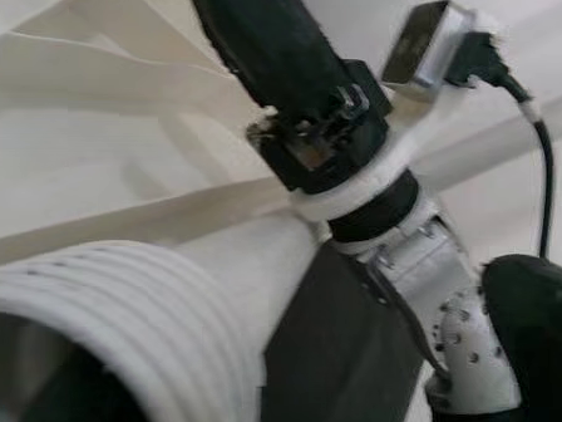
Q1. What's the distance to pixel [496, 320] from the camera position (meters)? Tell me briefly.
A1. It's 0.093 m away.

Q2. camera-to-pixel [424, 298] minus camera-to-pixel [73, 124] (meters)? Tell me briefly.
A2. Around 0.043 m, I think.

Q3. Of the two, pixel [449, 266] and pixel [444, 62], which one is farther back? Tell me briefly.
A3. Farther: pixel [449, 266]

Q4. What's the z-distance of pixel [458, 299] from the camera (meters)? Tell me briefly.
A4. 0.247 m or so.

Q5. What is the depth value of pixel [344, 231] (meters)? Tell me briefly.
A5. 0.235 m, roughly.

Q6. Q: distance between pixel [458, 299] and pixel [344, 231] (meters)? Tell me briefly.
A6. Around 0.068 m, point to point.

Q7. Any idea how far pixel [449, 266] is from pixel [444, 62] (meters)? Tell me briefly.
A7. I get 0.095 m.

